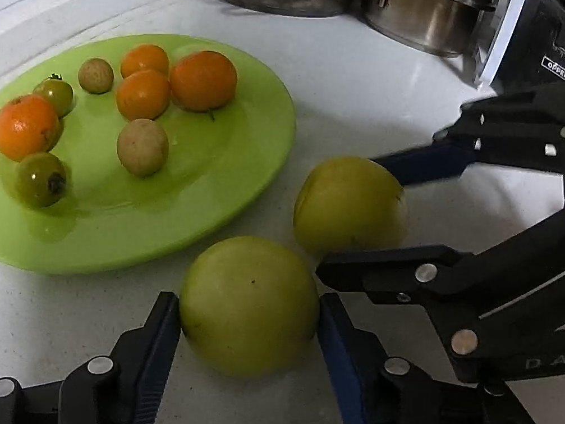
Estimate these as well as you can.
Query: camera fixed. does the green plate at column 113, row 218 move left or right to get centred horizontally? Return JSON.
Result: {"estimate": "right"}
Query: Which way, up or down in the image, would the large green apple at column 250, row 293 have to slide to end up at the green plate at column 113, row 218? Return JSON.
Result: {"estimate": "up"}
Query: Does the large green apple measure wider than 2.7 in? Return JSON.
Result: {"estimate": false}
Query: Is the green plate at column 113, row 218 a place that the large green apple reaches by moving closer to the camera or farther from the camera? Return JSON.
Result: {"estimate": "farther"}
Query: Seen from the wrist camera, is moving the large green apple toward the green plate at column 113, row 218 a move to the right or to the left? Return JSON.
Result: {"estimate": "left"}
